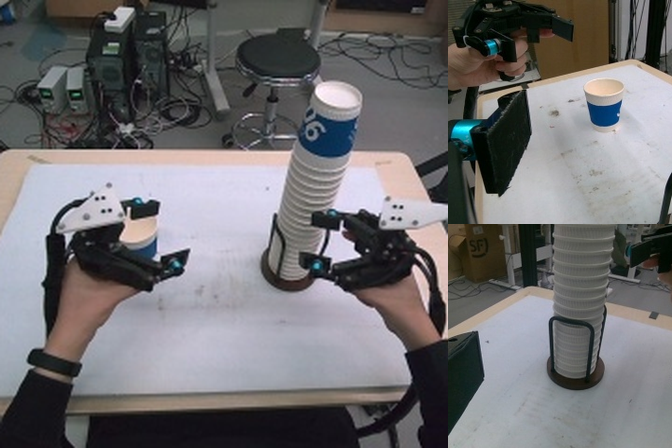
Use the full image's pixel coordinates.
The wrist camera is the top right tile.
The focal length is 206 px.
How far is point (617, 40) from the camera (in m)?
2.125
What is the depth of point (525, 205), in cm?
29.8
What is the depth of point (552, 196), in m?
0.308
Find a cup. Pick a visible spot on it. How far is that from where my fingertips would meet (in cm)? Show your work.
Where the fingertips would meet: at (602, 128), depth ≈ 11.2 cm
Cup: at (605, 104), depth ≈ 38.4 cm
Ahead = object depth - fingertip depth = 38.4 - 11.2 = 27.2 cm
Right of the fingertips ≈ 2.7 cm
Down from the fingertips ≈ -2.6 cm
Straight-line distance = √(ahead² + right² + down²) = √(27.2² + 2.7² + (-2.6)²) = 27.5 cm
